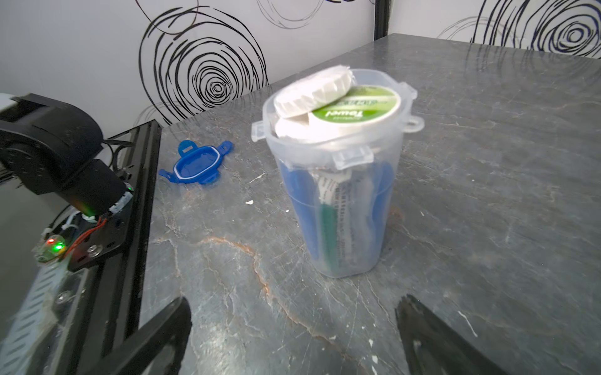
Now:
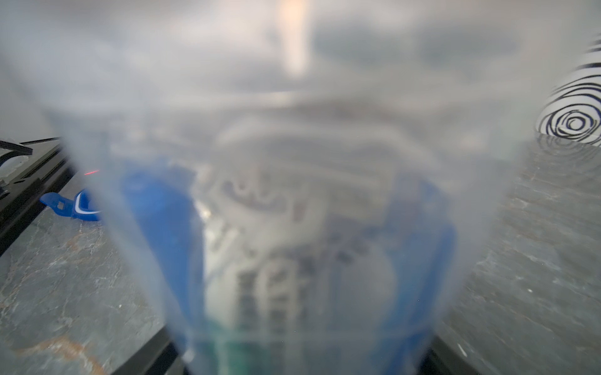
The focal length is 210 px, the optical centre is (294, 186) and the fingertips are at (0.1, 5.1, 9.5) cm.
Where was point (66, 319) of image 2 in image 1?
[209, 229]
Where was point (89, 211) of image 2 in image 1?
[186, 177]
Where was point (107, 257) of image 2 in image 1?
[212, 200]
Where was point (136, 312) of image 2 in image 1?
[243, 222]
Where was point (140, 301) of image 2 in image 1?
[242, 217]
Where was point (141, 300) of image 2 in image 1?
[243, 216]
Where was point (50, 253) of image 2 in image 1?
[179, 203]
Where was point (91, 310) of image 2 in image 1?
[219, 224]
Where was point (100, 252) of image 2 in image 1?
[206, 198]
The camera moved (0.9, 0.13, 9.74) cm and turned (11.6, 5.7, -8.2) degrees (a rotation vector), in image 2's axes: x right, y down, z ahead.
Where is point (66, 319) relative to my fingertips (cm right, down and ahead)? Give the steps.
Same point in image 1: (209, 229)
Lens distortion: small
Corrected for the turn = (209, 229) rotated by (-11.6, -5.7, 8.2) degrees = (168, 263)
Shift in x = 168 - 66 = 102 px
Pixels from centre = 168 - 294 = -126 px
Depth = (focal length × move right - pixels from centre × move ahead) / shift = (210 × 0.9 - (-126) × 9.74) / 102 = (189 - (-1227.24)) / 102 = 1416.24 / 102 = 13.9 cm
Right of the camera ≈ -15.1 cm
Down from the camera ≈ 8.2 cm
From the fingertips = (right, down, depth) - fingertips = (-15.1, 8.2, 13.9) - (0.1, 5.1, 9.5) = (-15.2, 3.1, 4.4) cm
Is that point where the fingertips would close? no
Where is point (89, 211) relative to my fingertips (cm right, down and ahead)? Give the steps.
Same point in image 1: (186, 177)
Lens distortion: small
Corrected for the turn = (186, 177) rotated by (-11.6, -5.7, 8.2) degrees = (157, 202)
Shift in x = 157 - 89 = 68 px
Pixels from centre = 157 - 294 = -137 px
Depth = (focal length × move right - pixels from centre × move ahead) / shift = (210 × 0.9 - (-137) × 9.74) / 68 = (189 - (-1334.38)) / 68 = 1523.38 / 68 = 22.4 cm
Right of the camera ≈ -22.0 cm
Down from the camera ≈ 2.5 cm
From the fingertips = (right, down, depth) - fingertips = (-22.0, 2.5, 22.4) - (0.1, 5.1, 9.5) = (-22.1, -2.6, 12.9) cm
Is that point where the fingertips would close? no
